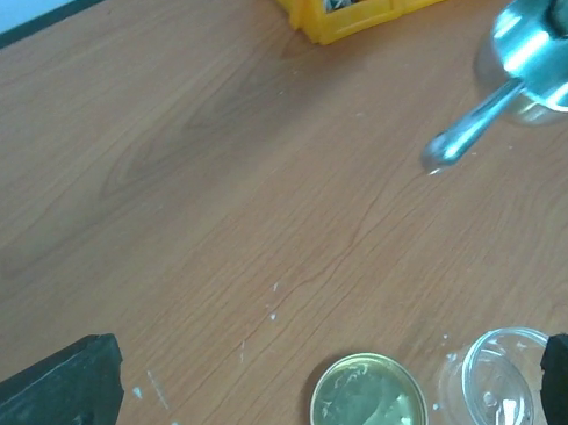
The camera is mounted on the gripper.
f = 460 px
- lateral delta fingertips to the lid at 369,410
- right by 29 millimeters
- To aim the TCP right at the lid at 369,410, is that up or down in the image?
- down
